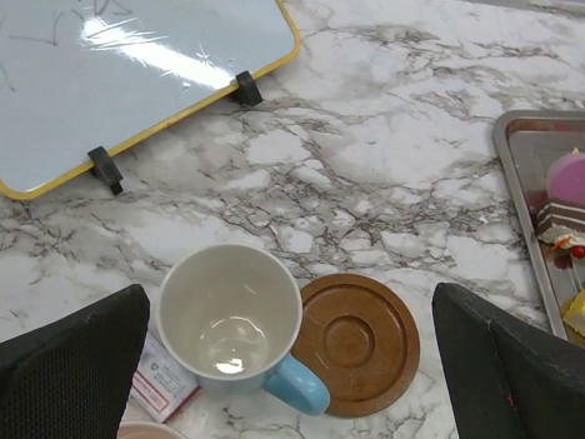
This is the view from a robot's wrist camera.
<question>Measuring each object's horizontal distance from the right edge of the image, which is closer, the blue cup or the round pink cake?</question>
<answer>the round pink cake</answer>
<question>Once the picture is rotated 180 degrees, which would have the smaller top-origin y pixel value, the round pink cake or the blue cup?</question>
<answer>the blue cup</answer>
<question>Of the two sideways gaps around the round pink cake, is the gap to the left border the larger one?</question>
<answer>yes</answer>
